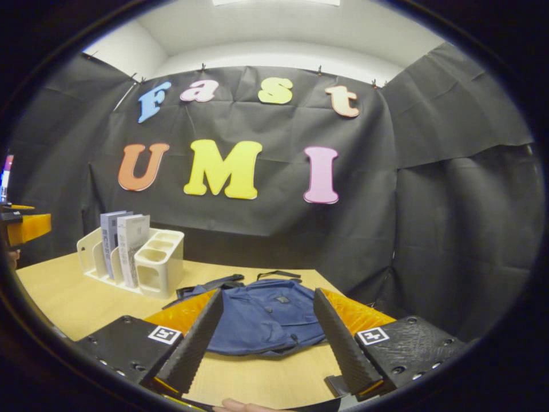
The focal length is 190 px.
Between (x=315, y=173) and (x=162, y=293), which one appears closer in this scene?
(x=162, y=293)

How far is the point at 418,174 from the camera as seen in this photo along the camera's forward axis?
64.8 cm

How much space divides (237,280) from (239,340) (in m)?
0.421

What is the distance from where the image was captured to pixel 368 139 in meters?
0.835

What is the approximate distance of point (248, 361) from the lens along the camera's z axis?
8.83 inches

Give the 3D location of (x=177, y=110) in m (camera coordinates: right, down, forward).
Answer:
(-0.547, -0.654, 0.859)

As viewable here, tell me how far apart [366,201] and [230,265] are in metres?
0.738

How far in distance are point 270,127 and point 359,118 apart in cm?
47.9

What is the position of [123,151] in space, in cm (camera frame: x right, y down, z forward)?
(-87.2, -39.8, 79.7)

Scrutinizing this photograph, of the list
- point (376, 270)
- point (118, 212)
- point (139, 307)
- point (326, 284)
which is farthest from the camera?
point (376, 270)

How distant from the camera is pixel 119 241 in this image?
37.8 cm

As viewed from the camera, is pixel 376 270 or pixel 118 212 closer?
pixel 118 212

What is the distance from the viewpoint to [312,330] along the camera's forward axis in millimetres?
315

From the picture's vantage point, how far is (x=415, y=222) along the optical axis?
0.660 metres

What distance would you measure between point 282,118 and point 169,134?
615 mm

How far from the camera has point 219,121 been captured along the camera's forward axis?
0.866 meters

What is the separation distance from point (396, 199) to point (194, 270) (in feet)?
3.296

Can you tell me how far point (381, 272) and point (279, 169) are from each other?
787 mm

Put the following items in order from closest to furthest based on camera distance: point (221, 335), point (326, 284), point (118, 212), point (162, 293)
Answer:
point (221, 335) → point (162, 293) → point (118, 212) → point (326, 284)

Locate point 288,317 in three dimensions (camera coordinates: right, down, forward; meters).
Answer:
(0.037, 0.293, 0.365)

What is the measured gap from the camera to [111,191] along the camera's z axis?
0.770 meters

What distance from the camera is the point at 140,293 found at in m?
0.383

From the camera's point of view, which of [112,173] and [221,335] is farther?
[112,173]
